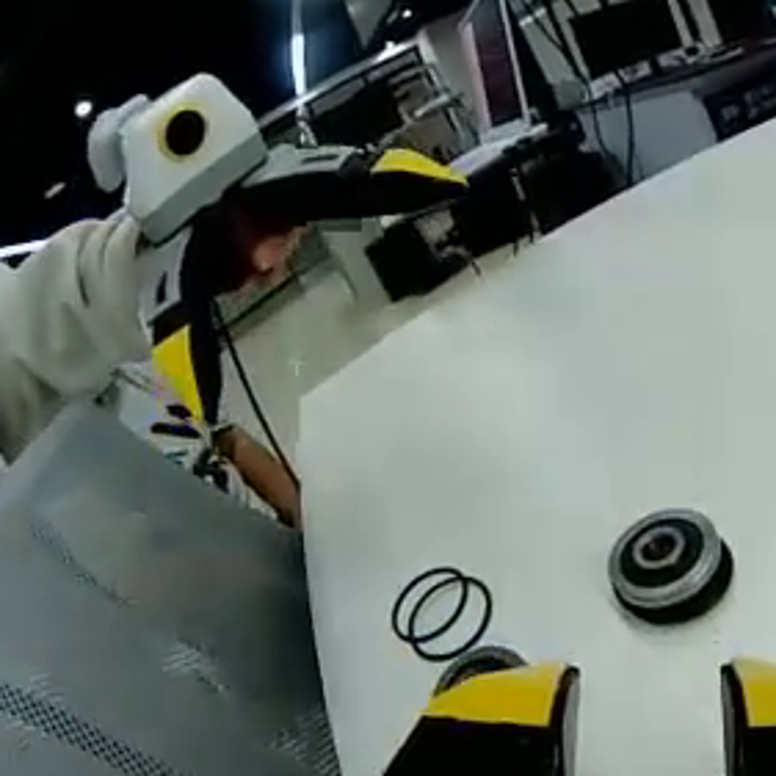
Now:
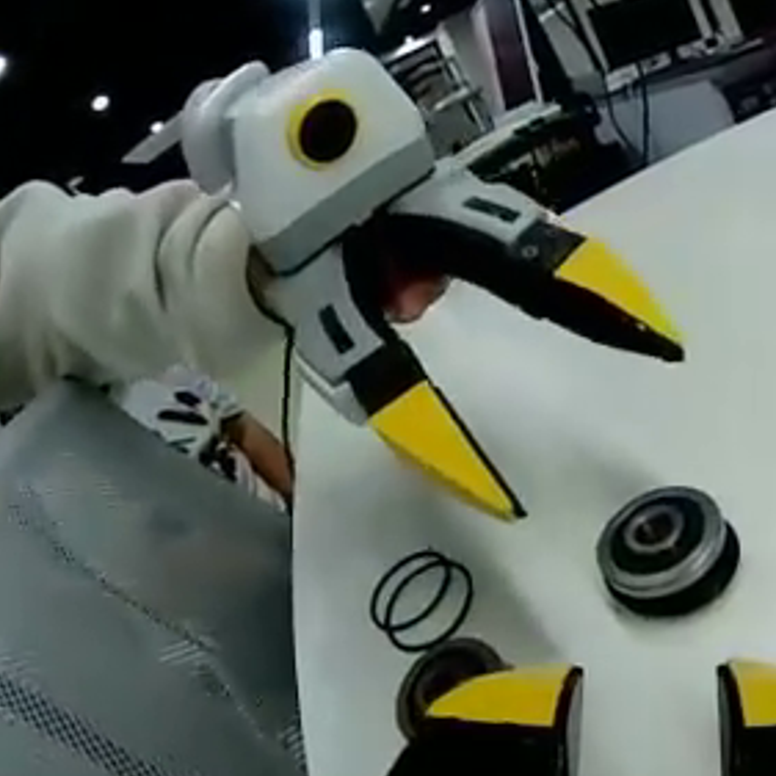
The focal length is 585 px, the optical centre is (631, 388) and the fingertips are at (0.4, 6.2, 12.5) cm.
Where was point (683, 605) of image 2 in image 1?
[685, 614]
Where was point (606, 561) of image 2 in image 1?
[616, 575]
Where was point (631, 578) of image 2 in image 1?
[638, 590]
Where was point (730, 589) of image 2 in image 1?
[726, 600]
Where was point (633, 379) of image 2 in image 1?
[627, 399]
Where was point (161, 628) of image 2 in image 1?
[167, 639]
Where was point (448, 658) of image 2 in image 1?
[472, 667]
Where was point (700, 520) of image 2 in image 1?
[699, 539]
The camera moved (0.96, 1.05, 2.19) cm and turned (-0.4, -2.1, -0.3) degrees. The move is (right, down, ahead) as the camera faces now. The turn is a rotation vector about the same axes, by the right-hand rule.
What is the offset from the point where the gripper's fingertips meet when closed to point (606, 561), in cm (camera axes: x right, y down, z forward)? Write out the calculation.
Same point in image 1: (616, 575)
Lens distortion: small
Without the rotation = (616, 575) rotated by (0.4, 2.1, 0.3) degrees = (636, 570)
Disparity in x = 636 - 606 = 30 px
Pixels from centre = 636 - 631 = 5 px
Depth = (focal length * move right - pixels from centre * move ahead) / disparity = (585 * 0.96 - 5 * 2.19) / 30 = (561.6 - 10.95) / 30 = 550.65 / 30 = 18.4 cm
Right of the camera: about -0.8 cm
Down from the camera: about 5.6 cm
Offset = (right, down, depth) - fingertips = (-0.8, 5.6, 18.4) - (0.4, 6.2, 12.5) = (-1.2, -0.6, 5.9) cm
Between the fingers? no
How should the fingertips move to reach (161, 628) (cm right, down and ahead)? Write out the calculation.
Same point in image 1: (167, 639)
Lens distortion: too large to triangulate
Depth by eye: about 19.7 cm
Right of the camera: about -22.9 cm
Down from the camera: about 11.6 cm
Offset = (right, down, depth) - fingertips = (-22.9, 11.6, 19.7) - (0.4, 6.2, 12.5) = (-23.3, 5.4, 7.2) cm
Between the fingers? no
